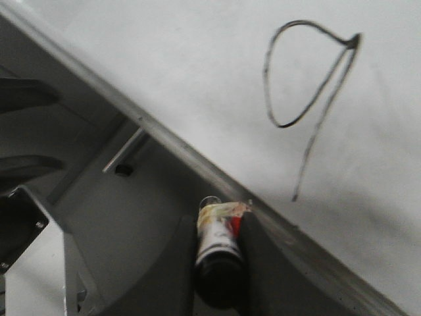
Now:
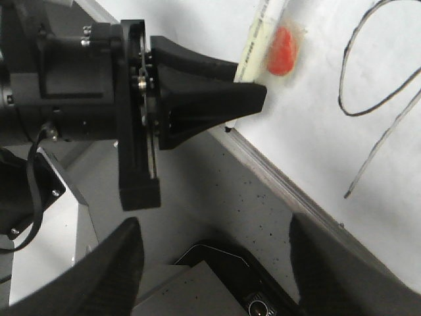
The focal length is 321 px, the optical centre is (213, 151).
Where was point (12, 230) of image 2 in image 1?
[2, 264]
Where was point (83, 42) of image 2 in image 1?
moved
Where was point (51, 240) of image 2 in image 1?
[40, 270]
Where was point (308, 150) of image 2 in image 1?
[254, 161]
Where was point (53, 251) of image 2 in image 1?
[45, 282]
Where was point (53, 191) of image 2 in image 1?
[37, 223]
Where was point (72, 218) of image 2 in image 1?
[59, 248]
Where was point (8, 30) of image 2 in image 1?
moved
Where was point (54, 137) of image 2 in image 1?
moved
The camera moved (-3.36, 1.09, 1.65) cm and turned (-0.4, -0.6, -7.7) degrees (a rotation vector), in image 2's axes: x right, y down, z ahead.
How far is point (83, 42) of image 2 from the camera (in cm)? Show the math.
Match in image 1: it moved, so can't triangulate
Depth ~ 17.3 cm
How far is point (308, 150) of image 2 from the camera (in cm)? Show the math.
Match in image 1: (254, 161)
Lens distortion: small
Without the rotation = (254, 161) rotated by (0.4, 0.6, 7.7) degrees = (256, 164)
Disparity in x = 256 - 308 = -52 px
Pixels from centre = 256 - 213 = 43 px
Depth = (focal length * move right - pixels from centre * move ahead) / disparity = (321 * (-3.36) - 43 * 1.65) / (-52) = (-1078.56 - 70.95) / (-52) = -1149.51 / (-52) = 22.1 cm
